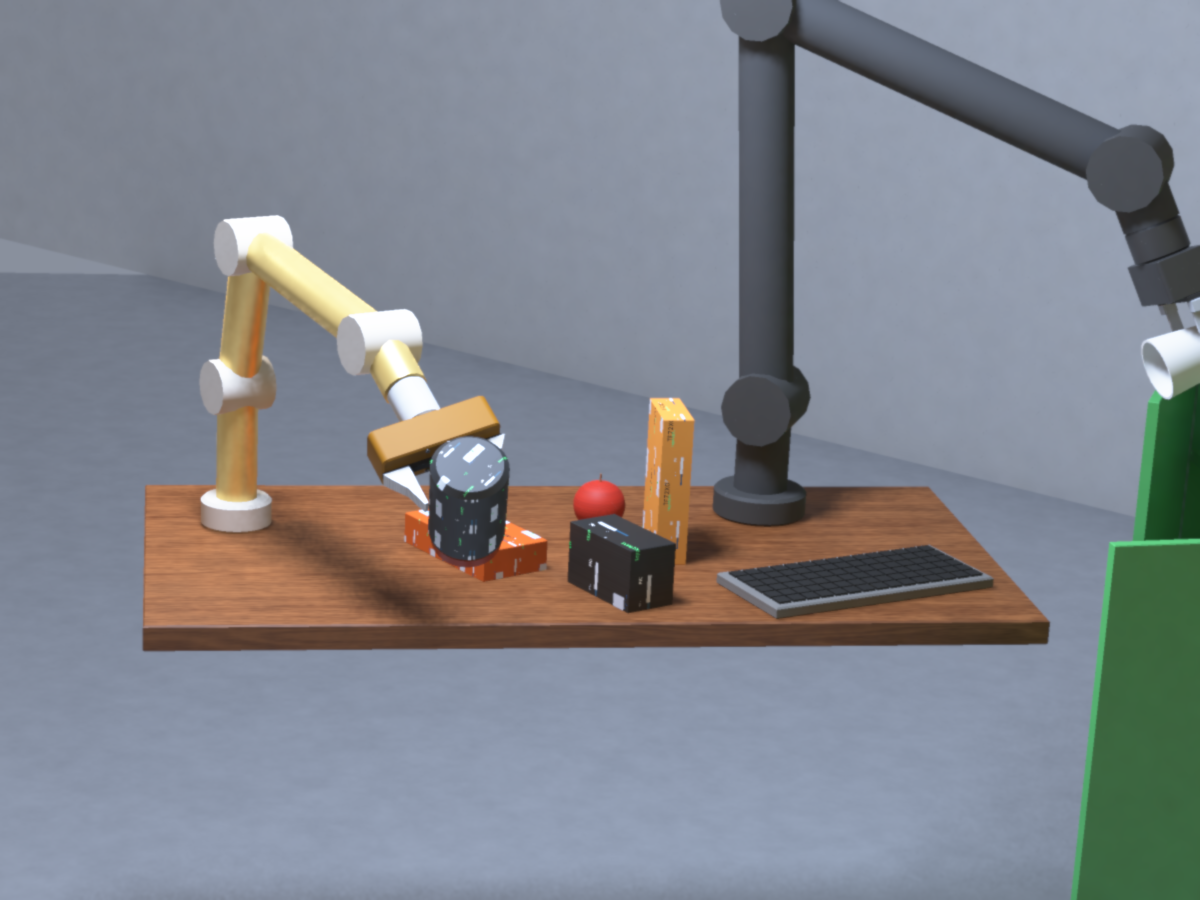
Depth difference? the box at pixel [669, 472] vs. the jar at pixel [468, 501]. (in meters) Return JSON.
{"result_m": 0.44}
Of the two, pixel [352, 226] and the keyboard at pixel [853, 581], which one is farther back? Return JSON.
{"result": "pixel [352, 226]"}
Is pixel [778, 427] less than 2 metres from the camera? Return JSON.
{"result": false}
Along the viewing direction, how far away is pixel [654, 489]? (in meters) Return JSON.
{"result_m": 3.21}
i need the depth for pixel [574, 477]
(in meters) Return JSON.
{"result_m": 5.96}
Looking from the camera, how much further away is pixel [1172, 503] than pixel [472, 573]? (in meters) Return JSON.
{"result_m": 0.56}
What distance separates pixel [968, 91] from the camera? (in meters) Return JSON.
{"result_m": 3.17}
